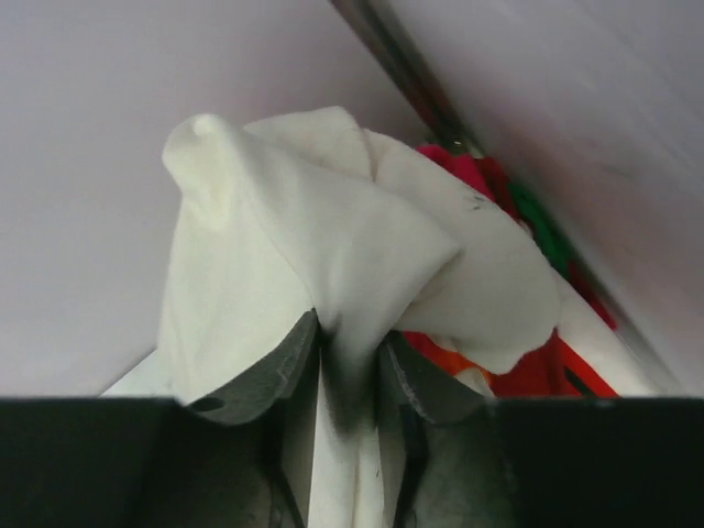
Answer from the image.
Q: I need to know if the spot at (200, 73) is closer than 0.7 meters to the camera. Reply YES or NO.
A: YES
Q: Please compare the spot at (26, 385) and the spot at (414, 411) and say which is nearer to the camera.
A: the spot at (414, 411)
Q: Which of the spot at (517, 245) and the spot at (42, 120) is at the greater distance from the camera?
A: the spot at (42, 120)
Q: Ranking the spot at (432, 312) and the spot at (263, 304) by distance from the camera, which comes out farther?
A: the spot at (263, 304)
